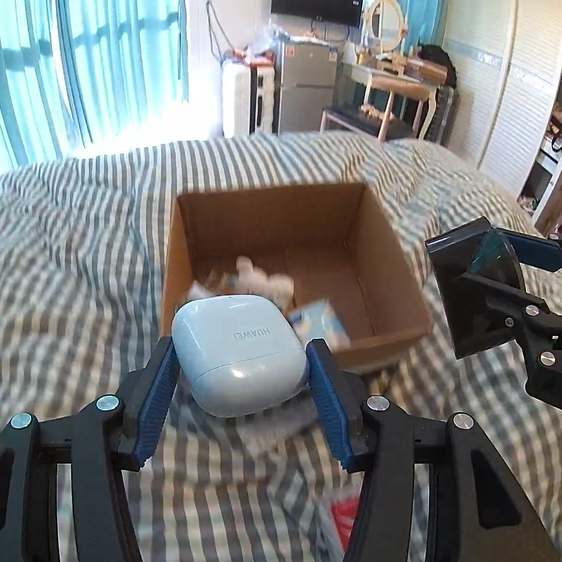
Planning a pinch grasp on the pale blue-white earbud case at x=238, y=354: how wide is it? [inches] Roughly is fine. It measures about 2 in.
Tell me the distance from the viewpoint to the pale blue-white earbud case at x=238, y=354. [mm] Depth: 98 mm.
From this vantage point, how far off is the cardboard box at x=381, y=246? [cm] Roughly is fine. I'd estimate 30 cm.
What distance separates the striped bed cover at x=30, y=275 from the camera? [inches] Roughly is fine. Its depth is about 12 in.
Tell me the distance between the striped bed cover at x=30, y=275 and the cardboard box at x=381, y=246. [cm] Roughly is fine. Looks like 40 cm.
